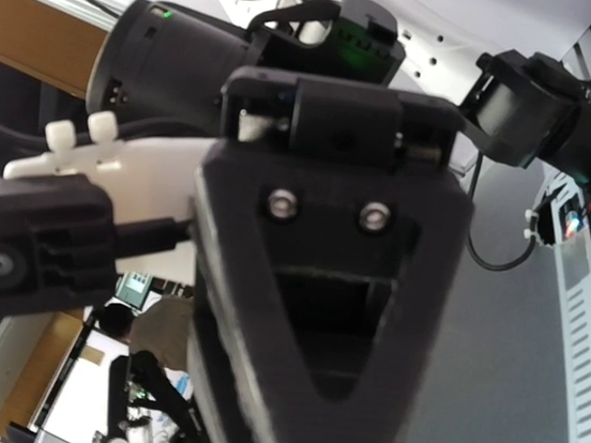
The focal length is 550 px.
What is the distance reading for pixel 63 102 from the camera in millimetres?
4931

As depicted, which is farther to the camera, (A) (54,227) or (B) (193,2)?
(B) (193,2)

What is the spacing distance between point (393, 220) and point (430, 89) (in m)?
0.32

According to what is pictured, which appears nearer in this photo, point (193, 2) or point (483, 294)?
point (483, 294)

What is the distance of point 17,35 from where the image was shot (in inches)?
58.04

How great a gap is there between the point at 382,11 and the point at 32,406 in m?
5.71

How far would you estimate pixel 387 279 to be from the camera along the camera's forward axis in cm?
12.6

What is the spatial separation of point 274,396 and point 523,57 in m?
0.39

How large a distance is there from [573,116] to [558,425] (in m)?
0.24

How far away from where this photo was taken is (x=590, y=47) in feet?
1.80

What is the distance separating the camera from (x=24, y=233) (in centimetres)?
13.2

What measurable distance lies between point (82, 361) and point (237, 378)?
11.784 ft

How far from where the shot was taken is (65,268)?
140 mm

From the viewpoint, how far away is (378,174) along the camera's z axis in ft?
0.41

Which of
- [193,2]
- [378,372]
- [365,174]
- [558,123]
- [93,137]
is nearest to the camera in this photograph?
[378,372]

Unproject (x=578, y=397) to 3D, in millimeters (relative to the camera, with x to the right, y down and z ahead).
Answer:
(207, 129, 364)

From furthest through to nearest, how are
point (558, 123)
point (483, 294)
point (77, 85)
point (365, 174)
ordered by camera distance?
point (77, 85), point (483, 294), point (558, 123), point (365, 174)

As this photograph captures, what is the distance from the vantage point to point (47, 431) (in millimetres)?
2878

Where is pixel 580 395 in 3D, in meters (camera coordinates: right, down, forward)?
(0.208, 0.127, 0.363)

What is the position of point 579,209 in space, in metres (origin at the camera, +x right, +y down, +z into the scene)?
(0.258, -0.011, 0.464)

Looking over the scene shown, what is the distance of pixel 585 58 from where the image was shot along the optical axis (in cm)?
55.3

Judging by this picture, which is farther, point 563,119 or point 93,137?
point 563,119

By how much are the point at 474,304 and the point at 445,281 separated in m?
0.50
